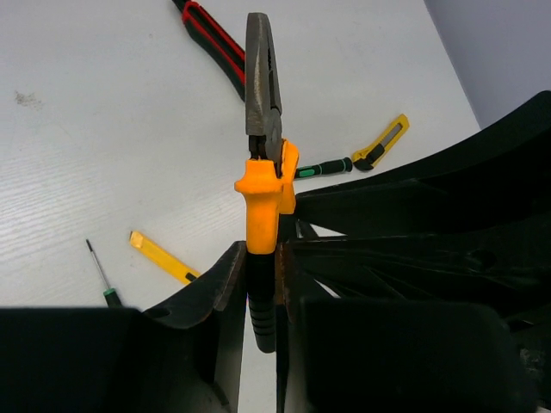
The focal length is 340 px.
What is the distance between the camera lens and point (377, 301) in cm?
3.5

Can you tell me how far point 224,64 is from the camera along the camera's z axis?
375 mm

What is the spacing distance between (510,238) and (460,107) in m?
0.53

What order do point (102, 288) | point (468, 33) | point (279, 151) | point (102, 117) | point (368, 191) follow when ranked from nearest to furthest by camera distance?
point (279, 151) < point (368, 191) < point (102, 288) < point (102, 117) < point (468, 33)

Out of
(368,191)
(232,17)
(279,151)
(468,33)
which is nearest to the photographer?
(279,151)

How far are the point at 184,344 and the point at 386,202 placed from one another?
0.12 m

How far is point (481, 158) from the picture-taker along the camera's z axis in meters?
0.13

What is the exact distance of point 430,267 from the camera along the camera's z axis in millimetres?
124

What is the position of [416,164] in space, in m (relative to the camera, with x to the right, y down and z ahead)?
(0.065, -0.021, 0.152)

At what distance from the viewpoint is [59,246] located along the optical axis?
0.29 metres

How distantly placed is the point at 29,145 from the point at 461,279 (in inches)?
13.43

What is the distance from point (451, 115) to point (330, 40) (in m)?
0.24

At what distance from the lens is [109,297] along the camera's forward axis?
29.3cm

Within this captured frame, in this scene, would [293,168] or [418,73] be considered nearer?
[293,168]

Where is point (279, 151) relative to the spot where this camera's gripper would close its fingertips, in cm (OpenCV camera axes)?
(0.8, -4.0, -1.8)

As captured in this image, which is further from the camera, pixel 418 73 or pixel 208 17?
pixel 418 73

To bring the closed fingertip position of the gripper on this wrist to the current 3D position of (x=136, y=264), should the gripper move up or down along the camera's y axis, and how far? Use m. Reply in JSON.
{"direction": "down", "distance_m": 0.032}

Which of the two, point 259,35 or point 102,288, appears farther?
point 102,288

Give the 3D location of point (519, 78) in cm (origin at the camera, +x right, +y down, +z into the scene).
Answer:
(40.8, -22.0, 54.8)

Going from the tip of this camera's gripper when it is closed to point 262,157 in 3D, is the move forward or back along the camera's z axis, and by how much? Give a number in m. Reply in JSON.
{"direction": "back", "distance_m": 0.030}

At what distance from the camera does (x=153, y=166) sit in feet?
1.10

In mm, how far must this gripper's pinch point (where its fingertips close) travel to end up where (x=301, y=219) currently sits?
32

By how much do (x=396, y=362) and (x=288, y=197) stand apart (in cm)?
12.0

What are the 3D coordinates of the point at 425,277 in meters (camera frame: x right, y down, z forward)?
(0.060, 0.025, 0.130)

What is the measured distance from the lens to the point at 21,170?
0.29 meters

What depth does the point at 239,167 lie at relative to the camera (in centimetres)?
37.2

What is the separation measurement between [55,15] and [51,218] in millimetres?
198
